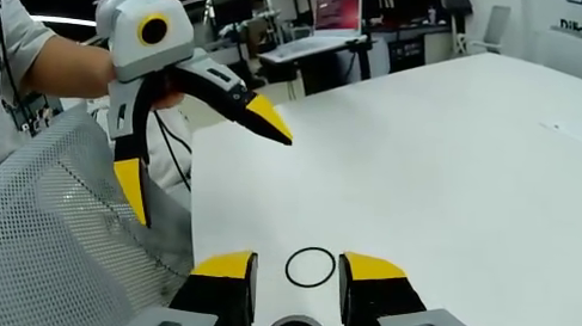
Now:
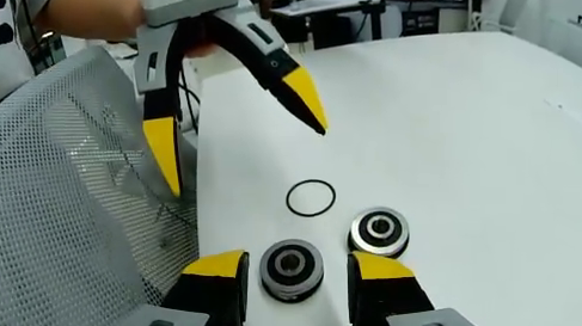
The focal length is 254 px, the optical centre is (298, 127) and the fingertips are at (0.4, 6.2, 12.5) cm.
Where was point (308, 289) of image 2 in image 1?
out of view
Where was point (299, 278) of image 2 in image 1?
out of view
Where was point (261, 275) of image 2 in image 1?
out of view
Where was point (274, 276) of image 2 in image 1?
out of view
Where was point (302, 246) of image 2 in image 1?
[306, 322]
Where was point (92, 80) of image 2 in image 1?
[80, 146]
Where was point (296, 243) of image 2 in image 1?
[299, 319]
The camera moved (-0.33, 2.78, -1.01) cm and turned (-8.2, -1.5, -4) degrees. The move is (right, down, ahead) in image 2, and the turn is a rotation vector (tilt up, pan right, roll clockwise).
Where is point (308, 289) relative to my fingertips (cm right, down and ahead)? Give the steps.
Match in image 1: out of view, so can't triangulate
Depth by eye ≈ 13.4 cm
Right of the camera ≈ 0.6 cm
Down from the camera ≈ 10.1 cm
Offset = (right, down, depth) - fingertips = (0.6, 10.1, 13.4) - (0.4, 6.2, 12.5) = (0.2, 3.9, 0.9) cm
Is that point where the fingertips would close? no
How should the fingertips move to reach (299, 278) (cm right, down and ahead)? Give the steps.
Match in image 1: out of view, so can't triangulate
Depth by eye ≈ 13.7 cm
Right of the camera ≈ 0.1 cm
Down from the camera ≈ 9.4 cm
Offset = (right, down, depth) - fingertips = (0.1, 9.4, 13.7) - (0.4, 6.2, 12.5) = (-0.3, 3.2, 1.2) cm
Is that point where the fingertips would close? no
